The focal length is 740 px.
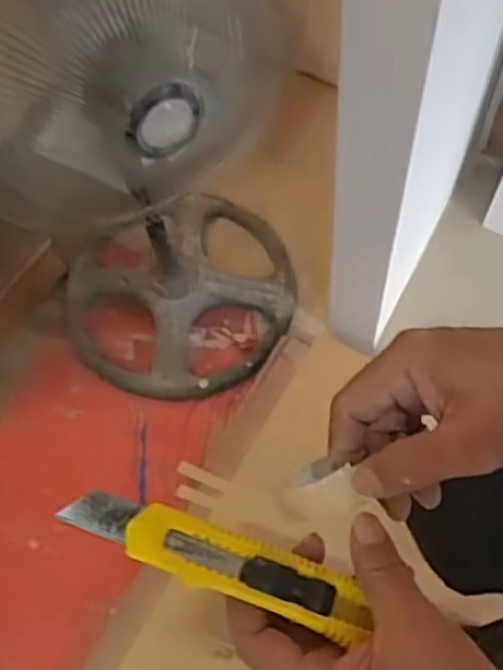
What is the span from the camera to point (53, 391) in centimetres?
163.3

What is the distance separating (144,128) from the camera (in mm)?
924

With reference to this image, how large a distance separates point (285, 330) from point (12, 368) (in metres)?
0.578

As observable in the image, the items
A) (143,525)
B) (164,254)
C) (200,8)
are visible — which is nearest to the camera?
(143,525)

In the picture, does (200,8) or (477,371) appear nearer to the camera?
(477,371)

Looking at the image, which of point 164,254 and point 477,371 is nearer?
point 477,371

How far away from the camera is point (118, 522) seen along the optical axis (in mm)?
310

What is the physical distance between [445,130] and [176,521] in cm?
155.7

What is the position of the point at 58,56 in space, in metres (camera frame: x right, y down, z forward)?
(-0.242, -0.354, 1.023)

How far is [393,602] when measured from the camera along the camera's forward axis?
30.4cm

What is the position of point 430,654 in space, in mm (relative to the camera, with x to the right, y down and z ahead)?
(75, 135, 295)

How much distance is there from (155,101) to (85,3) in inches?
5.92

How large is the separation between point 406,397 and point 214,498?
3.626 ft

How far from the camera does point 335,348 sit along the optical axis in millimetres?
1550

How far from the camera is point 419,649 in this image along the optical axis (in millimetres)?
296

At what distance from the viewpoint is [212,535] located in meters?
0.317

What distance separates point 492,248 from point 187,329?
761 mm

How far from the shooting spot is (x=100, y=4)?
93.8 cm

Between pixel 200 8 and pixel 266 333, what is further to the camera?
pixel 266 333

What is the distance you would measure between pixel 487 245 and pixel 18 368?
3.628 feet

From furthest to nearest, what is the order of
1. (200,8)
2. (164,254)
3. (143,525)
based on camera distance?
1. (164,254)
2. (200,8)
3. (143,525)

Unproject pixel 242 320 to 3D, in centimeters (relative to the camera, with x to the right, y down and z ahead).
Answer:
(-1.6, -2.7, 164.8)

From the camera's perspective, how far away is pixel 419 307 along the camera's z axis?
1807 millimetres
